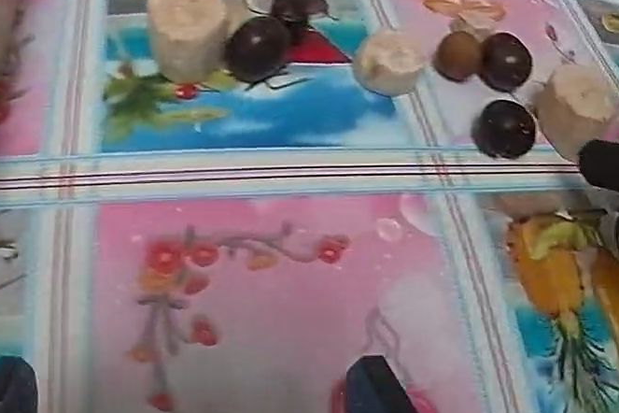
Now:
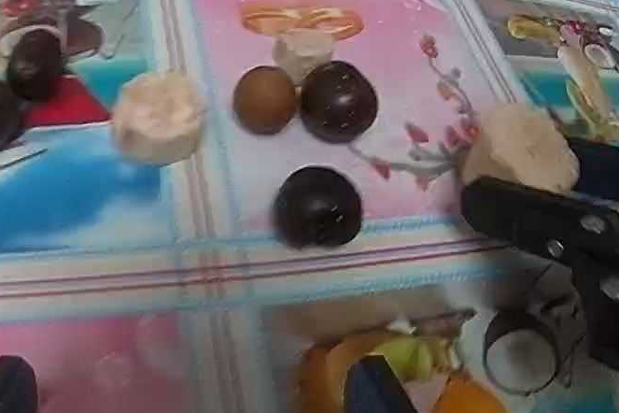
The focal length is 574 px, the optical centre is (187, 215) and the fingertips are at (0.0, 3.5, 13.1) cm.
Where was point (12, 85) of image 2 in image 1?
[286, 27]
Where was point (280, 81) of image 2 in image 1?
[471, 42]
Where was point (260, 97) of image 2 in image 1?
[461, 52]
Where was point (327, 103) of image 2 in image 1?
[499, 61]
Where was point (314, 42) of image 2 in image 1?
[482, 20]
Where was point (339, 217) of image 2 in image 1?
[525, 132]
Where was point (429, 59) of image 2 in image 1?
[552, 41]
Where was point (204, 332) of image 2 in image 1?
[443, 207]
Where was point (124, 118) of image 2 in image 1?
[371, 58]
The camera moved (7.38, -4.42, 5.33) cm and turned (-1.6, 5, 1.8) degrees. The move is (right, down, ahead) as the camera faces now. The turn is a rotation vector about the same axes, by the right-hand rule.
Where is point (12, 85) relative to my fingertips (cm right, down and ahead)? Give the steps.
In image 1: (286, 27)
Lens distortion: small
Corrected for the turn = (286, 27) rotated by (1.6, -5, -1.8) degrees = (230, 9)
Shift in x = 230 - 12 = 218 px
Pixels from centre = 230 - 187 = 43 px
Depth = (focal length * move right - pixels from centre * move ahead) / shift = (574 * 7.38 - 43 * 5.33) / 218 = (4236.12 - 229.19) / 218 = 4006.93 / 218 = 18.4 cm
Right of the camera ≈ -5.9 cm
Down from the camera ≈ -4.4 cm
From the fingertips = (right, down, depth) - fingertips = (-5.9, -4.4, 18.4) - (0.0, 3.5, 13.1) = (-5.9, -7.9, 5.3) cm
Between the fingers? no
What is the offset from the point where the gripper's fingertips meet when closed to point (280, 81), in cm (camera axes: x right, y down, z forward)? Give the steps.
In image 1: (471, 42)
Lens distortion: too large to triangulate
Estimated depth ≈ 17.9 cm
Right of the camera ≈ 3.0 cm
Down from the camera ≈ -4.3 cm
From the fingertips = (right, down, depth) - fingertips = (3.0, -4.3, 17.9) - (0.0, 3.5, 13.1) = (3.0, -7.8, 4.8) cm
Between the fingers? no
